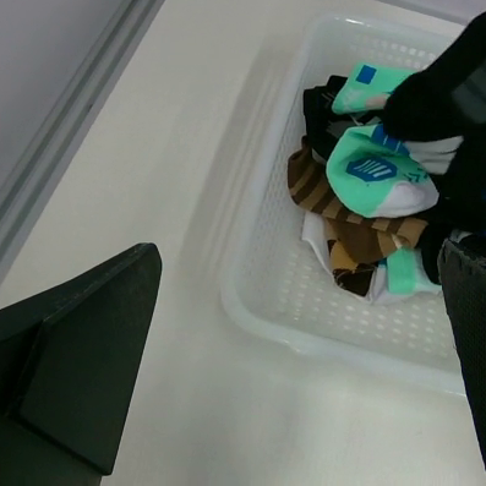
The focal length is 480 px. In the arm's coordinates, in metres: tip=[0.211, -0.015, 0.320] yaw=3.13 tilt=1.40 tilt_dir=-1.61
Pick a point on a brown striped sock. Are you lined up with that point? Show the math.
Brown striped sock: pixel (340, 223)
Spot straight below the gripper: (249, 390)
Error right in the image ≈ 0.077 m
Error up in the image ≈ 0.144 m
Image right, in the arm's axes = (cos(yaw), sin(yaw)) = (cos(3.13), sin(3.13)) = (-1.000, 0.012)
Image up, in the arm's axes = (-sin(yaw), cos(yaw)) = (-0.012, -1.000)
Move = error right × image right + error up × image up = 0.077 × (-1.000, 0.012) + 0.144 × (-0.012, -1.000) = (-0.079, -0.143) m
Goal = tip + move = (0.211, -0.015) + (-0.079, -0.143) = (0.132, -0.158) m
Distance to move = √((-0.079)² + (-0.143)²) = 0.163 m
Lined up (within 0.02 m)? 0.163 ≥ 0.02, so no
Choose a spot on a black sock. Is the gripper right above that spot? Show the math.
Black sock: pixel (481, 94)
Spot straight below the gripper: (249, 390)
Error right in the image ≈ 0.129 m
Error up in the image ≈ 0.148 m
Image right, in the arm's axes = (cos(yaw), sin(yaw)) = (cos(3.13), sin(3.13)) = (-1.000, 0.012)
Image up, in the arm's axes = (-sin(yaw), cos(yaw)) = (-0.012, -1.000)
Move = error right × image right + error up × image up = 0.129 × (-1.000, 0.012) + 0.148 × (-0.012, -1.000) = (-0.131, -0.146) m
Goal = tip + move = (0.211, -0.015) + (-0.131, -0.146) = (0.080, -0.161) m
Distance to move = √((-0.131)² + (-0.146)²) = 0.196 m
Lined up (within 0.02 m)? 0.196 ≥ 0.02, so no
